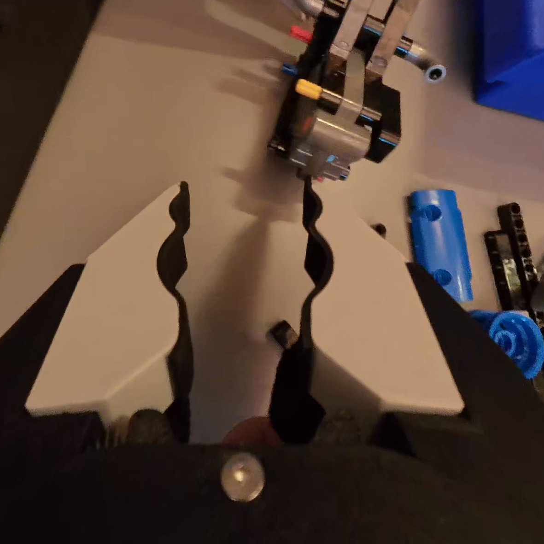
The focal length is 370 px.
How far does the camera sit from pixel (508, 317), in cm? roughly 18.6 cm
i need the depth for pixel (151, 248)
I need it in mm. roughly 94 mm
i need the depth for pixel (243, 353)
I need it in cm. roughly 16.9 cm
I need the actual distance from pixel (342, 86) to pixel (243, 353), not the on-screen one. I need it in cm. roughly 11.7 cm
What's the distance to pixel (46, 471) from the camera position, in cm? roughly 5.5 cm
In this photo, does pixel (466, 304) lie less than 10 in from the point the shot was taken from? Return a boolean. true
